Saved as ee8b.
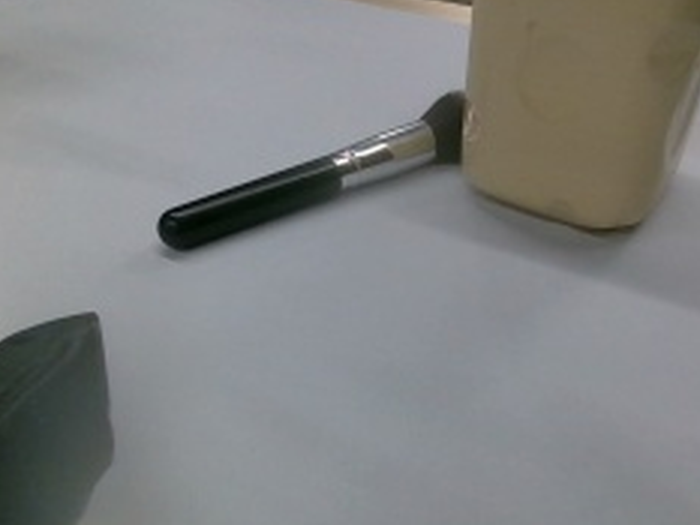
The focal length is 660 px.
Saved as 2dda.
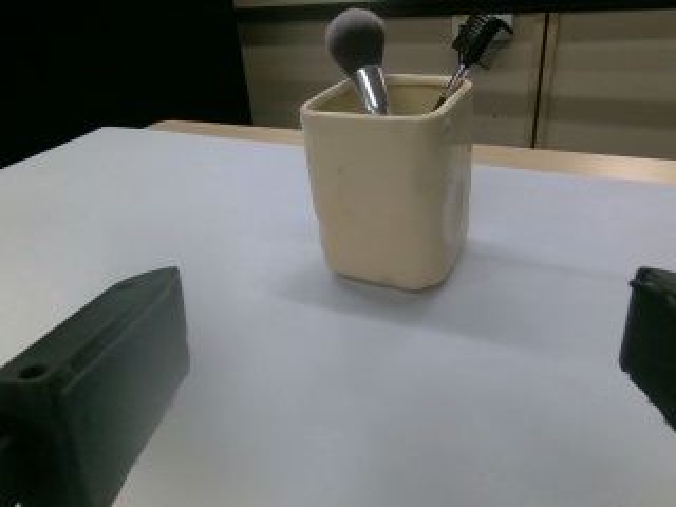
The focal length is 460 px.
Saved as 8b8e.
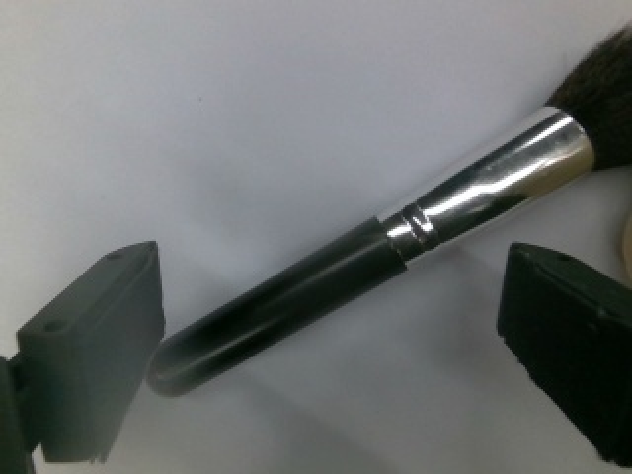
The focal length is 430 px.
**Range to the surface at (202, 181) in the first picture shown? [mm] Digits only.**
309

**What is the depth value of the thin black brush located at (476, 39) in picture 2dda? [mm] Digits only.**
247

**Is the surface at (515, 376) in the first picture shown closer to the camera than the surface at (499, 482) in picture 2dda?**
No

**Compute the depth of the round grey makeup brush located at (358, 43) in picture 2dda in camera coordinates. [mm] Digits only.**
271

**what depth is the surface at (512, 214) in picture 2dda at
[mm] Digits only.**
337

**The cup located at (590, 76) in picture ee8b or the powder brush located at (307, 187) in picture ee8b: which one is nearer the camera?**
cup

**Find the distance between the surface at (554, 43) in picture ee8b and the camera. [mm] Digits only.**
227

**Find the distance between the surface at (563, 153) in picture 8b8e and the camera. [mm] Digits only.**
103

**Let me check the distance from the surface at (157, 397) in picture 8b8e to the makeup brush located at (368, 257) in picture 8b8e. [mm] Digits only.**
80

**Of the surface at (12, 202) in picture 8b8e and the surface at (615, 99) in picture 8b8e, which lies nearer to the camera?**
surface at (615, 99) in picture 8b8e

